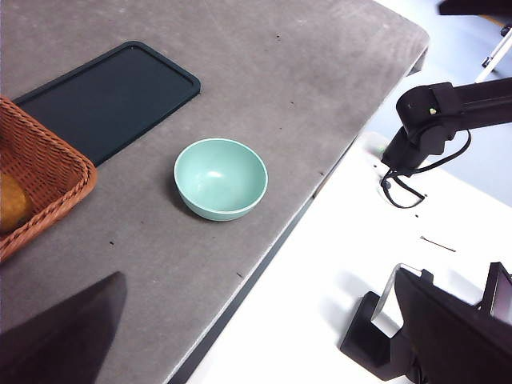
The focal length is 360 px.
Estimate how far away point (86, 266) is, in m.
0.41
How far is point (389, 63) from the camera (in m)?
0.80
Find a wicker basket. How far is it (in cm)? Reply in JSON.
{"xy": [58, 176], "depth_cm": 44.2}
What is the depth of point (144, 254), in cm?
43.6
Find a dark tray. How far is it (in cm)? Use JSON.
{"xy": [106, 103], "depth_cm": 55.5}
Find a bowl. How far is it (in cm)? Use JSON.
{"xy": [221, 178], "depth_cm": 52.2}
